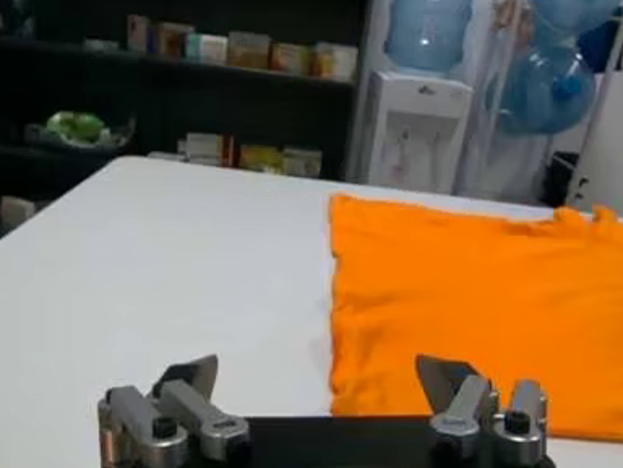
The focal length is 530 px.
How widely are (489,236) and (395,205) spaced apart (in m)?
0.13

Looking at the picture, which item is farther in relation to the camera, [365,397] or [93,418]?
[365,397]

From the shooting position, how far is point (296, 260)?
545 mm

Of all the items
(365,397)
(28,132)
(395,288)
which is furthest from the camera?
(28,132)

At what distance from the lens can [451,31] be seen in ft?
5.76

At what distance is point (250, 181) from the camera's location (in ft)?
2.55

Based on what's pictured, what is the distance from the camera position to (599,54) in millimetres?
1751

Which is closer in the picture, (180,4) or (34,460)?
(34,460)

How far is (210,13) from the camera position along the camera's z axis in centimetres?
199.0

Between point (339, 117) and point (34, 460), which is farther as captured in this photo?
point (339, 117)

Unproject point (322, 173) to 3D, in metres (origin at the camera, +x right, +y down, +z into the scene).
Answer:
(0.040, -0.243, 2.145)

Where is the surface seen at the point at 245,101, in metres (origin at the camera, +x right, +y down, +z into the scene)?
(-0.258, -0.515, 2.082)

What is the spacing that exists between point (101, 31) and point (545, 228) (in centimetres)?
186.7

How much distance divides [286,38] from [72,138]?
86.8cm

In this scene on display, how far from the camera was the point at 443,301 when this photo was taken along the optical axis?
49.6cm

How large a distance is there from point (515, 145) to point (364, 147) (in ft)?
2.26

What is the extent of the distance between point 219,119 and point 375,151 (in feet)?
2.22

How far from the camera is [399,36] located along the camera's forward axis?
1775 millimetres

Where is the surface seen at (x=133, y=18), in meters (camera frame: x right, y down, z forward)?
(-0.652, -0.786, 1.937)

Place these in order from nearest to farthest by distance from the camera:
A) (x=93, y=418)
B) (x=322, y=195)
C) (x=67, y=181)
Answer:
(x=93, y=418) → (x=322, y=195) → (x=67, y=181)

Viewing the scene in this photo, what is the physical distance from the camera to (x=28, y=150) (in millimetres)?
1891

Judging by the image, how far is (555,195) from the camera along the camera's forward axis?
208.1cm

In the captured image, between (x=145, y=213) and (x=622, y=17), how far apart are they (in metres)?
1.72
